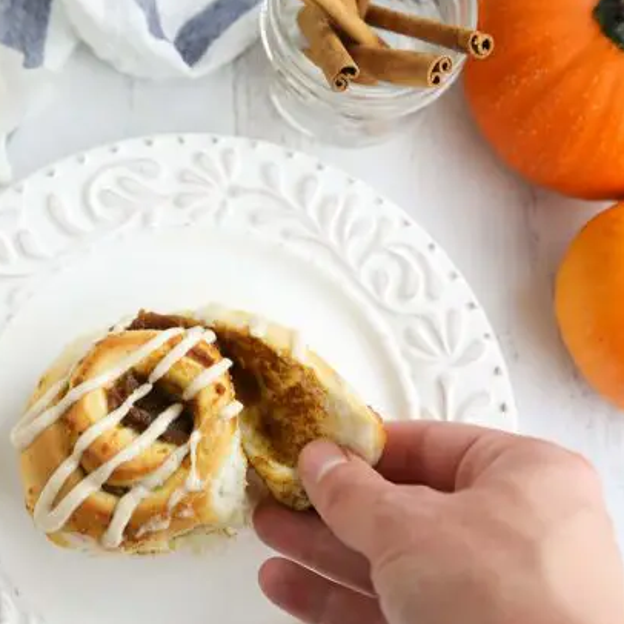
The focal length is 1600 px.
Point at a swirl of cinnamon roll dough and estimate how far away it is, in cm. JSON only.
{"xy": [283, 395], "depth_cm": 58.8}
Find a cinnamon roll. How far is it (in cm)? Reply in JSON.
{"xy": [177, 428], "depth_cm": 58.6}
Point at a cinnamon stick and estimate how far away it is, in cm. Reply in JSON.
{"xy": [432, 31], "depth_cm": 61.7}
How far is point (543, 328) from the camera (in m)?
0.679
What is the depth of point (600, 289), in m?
0.636
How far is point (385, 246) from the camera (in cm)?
65.4
